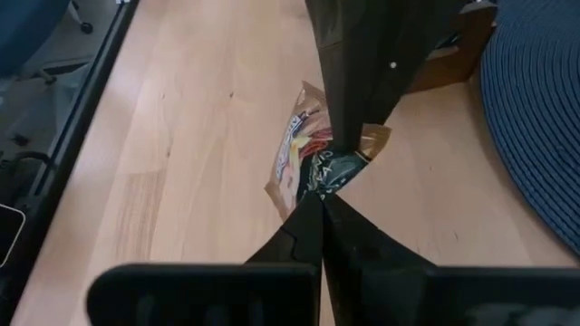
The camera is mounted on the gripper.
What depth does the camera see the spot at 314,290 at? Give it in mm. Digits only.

36

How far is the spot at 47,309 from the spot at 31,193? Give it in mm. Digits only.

101

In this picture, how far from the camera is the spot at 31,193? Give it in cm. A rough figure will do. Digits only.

24

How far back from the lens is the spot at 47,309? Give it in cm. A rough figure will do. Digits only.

20

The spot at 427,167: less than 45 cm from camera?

Yes.

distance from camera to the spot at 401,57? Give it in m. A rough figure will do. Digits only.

0.09

